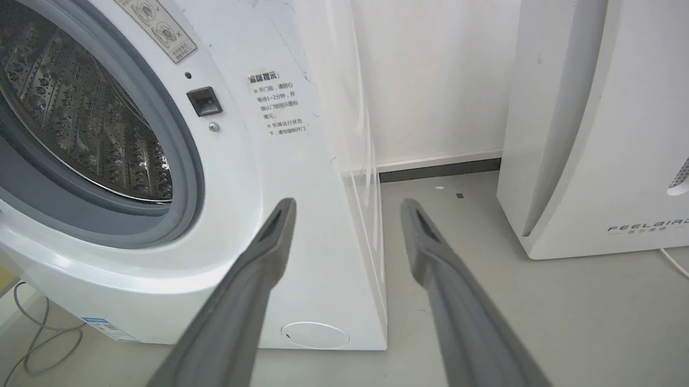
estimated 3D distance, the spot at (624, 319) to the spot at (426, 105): 586 millimetres
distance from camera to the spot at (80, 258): 402 millimetres
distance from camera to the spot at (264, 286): 77 millimetres
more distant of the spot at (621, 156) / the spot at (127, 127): The spot at (127, 127)
